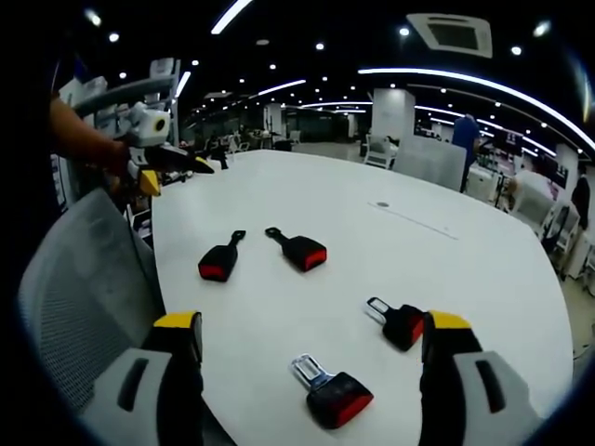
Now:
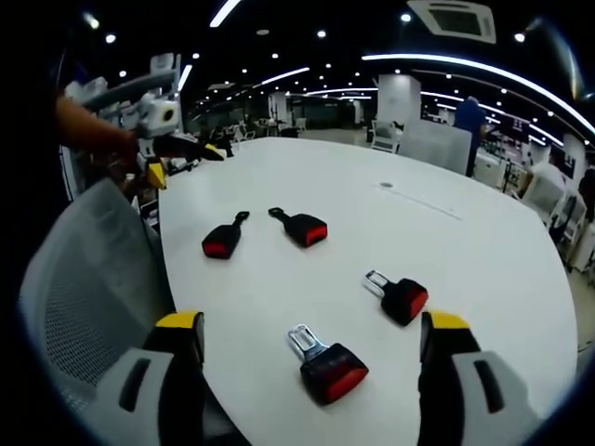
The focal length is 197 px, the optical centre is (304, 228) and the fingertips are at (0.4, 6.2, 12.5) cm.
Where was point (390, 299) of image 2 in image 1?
[391, 325]
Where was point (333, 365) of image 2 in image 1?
[339, 393]
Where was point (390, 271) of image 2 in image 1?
[389, 296]
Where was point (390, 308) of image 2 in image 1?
[392, 334]
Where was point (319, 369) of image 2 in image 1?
[326, 398]
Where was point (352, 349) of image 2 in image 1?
[357, 378]
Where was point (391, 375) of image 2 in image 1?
[395, 399]
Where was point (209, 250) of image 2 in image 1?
[206, 272]
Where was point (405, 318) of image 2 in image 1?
[407, 344]
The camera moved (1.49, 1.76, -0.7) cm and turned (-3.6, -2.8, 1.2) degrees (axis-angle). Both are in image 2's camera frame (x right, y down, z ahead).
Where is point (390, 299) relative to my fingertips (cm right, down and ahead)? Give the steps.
Match in image 1: (391, 325)
Lens distortion: too large to triangulate
Estimated depth ~ 20.0 cm
Right of the camera ~ 9.7 cm
Down from the camera ~ 8.2 cm
From the fingertips = (right, down, depth) - fingertips = (9.7, 8.2, 20.0) - (0.4, 6.2, 12.5) = (9.3, 2.0, 7.5) cm
Between the fingers? no
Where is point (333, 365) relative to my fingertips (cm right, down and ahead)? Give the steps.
Match in image 1: (339, 393)
Lens distortion: too large to triangulate
Estimated depth ~ 13.5 cm
Right of the camera ~ 2.4 cm
Down from the camera ~ 11.5 cm
From the fingertips = (right, down, depth) - fingertips = (2.4, 11.5, 13.5) - (0.4, 6.2, 12.5) = (2.0, 5.3, 1.0) cm
Between the fingers? no
